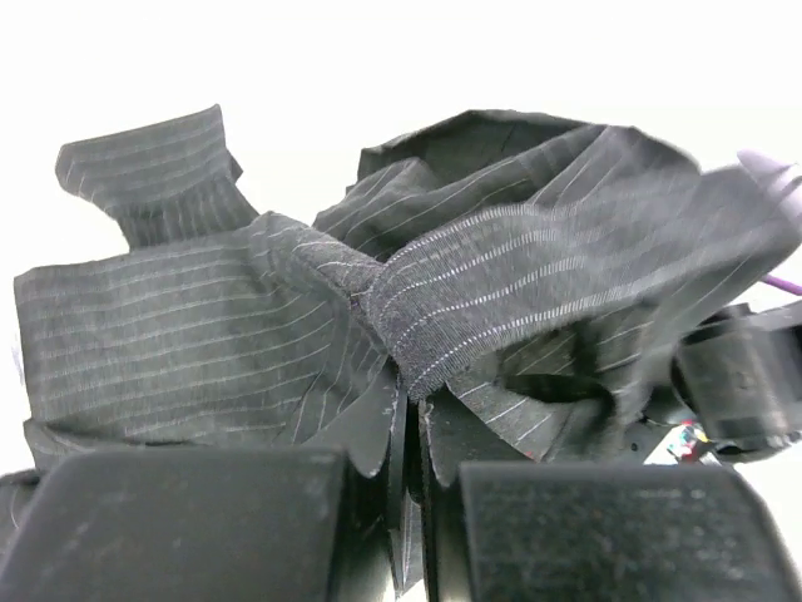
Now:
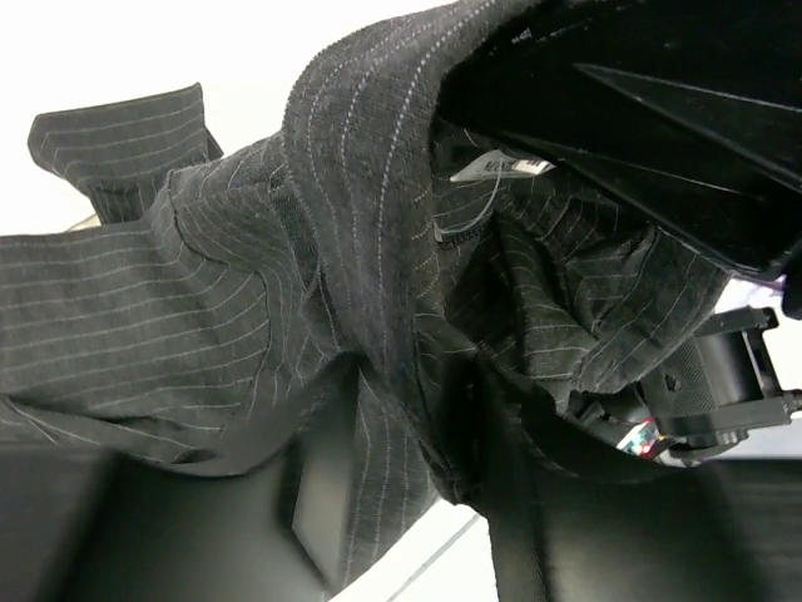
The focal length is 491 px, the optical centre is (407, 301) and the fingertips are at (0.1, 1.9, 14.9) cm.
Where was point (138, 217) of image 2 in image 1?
[166, 238]
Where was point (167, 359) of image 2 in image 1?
[203, 385]
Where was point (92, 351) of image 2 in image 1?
[125, 378]
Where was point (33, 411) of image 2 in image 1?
[70, 439]
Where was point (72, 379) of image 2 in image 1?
[106, 406]
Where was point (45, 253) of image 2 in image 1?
[78, 283]
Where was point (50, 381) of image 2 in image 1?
[85, 409]
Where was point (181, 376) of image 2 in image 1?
[221, 401]
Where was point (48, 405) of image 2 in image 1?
[84, 433]
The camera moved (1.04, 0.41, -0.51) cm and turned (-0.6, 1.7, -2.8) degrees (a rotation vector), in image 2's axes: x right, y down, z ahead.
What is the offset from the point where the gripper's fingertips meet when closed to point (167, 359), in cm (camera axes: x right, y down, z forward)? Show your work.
Match in image 1: (203, 385)
Lens distortion: small, but there's too little parallax to triangulate reliably
Estimated depth ≈ 30.0 cm
Right of the camera = (x - centre x) * depth / focal length = (167 - 407) * 30.0 / 491 = -14.7 cm
Down from the camera = (y - centre y) * depth / focal length = (359 - 301) * 30.0 / 491 = 3.5 cm
From the fingertips = (right, down, depth) - fingertips = (-14.7, 3.5, 30.0) - (0.1, 1.9, 14.9) = (-14.8, 1.6, 15.1) cm
Would the fingertips close on that exact spot? no
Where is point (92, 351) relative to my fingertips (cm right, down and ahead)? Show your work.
Match in image 1: (125, 378)
Lens distortion: small, but there's too little parallax to triangulate reliably
Estimated depth ≈ 29.6 cm
Right of the camera ≈ -19.3 cm
Down from the camera ≈ 3.1 cm
From the fingertips = (right, down, depth) - fingertips = (-19.3, 3.1, 29.6) - (0.1, 1.9, 14.9) = (-19.4, 1.2, 14.7) cm
Would the fingertips close on that exact spot? no
